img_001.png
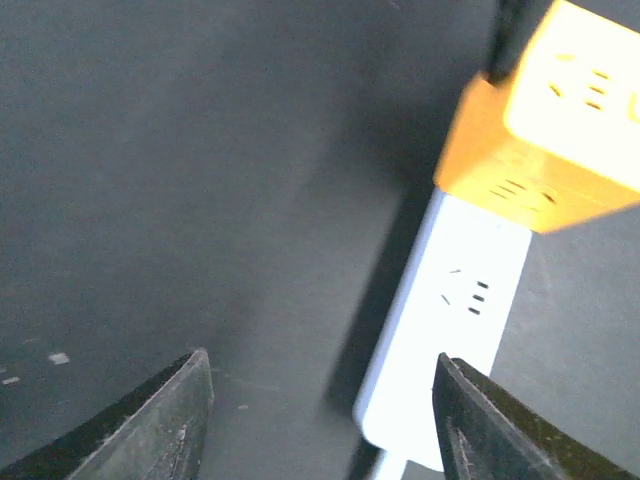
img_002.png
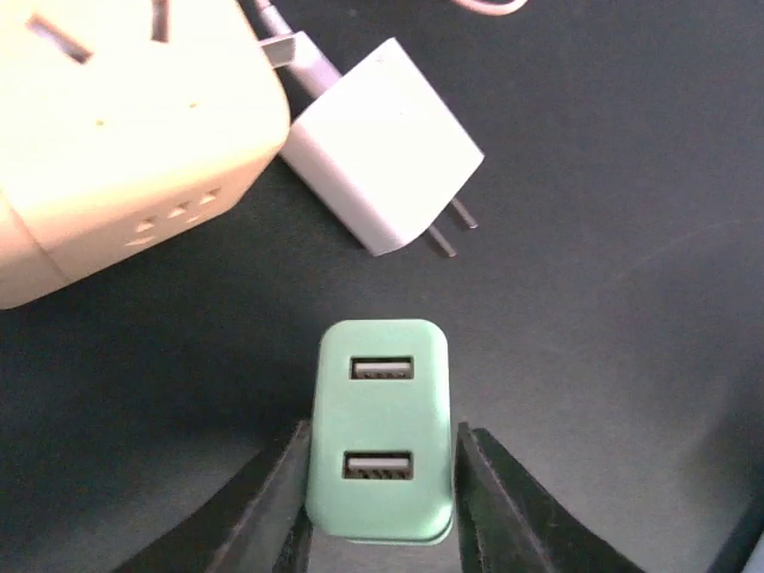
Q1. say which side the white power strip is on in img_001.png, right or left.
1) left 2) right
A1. 2

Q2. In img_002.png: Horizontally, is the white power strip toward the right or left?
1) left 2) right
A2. 1

